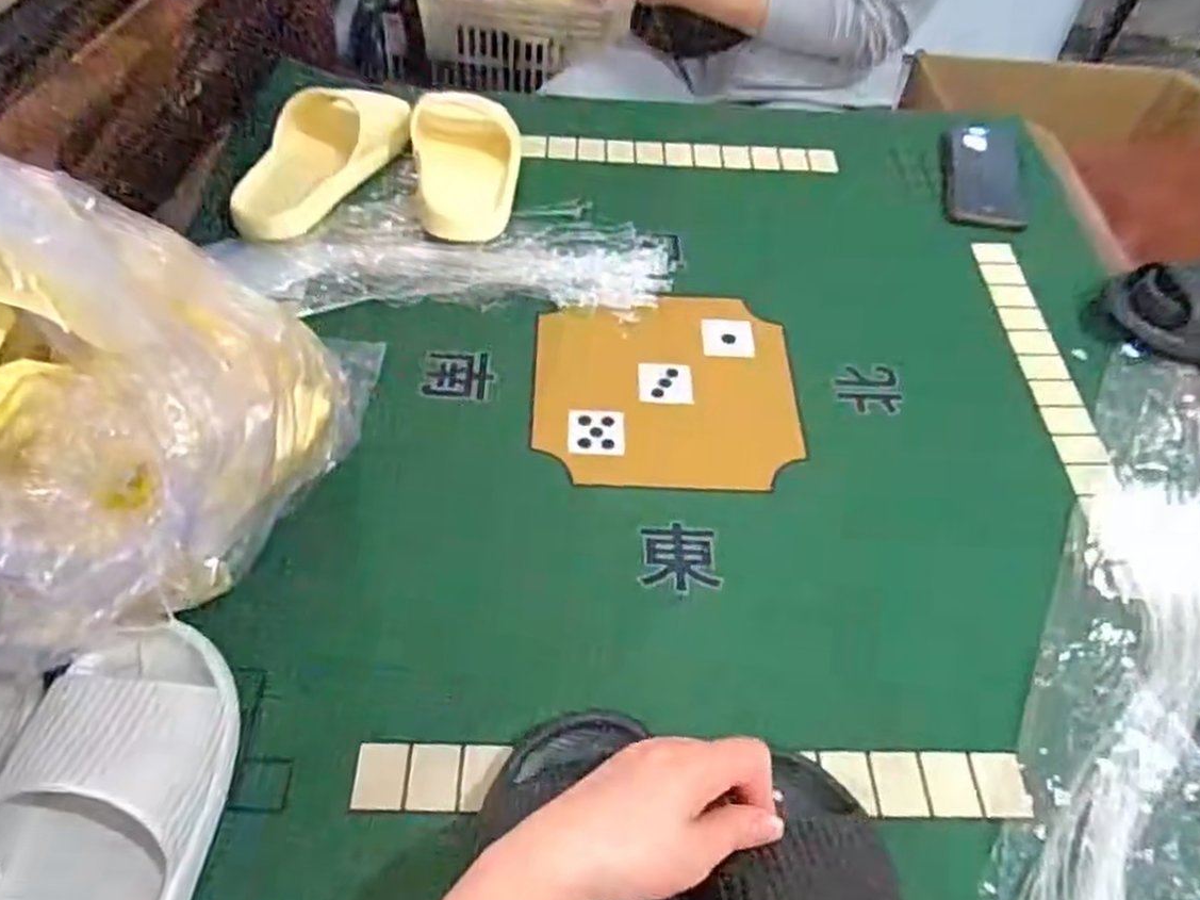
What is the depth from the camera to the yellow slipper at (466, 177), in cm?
79.6
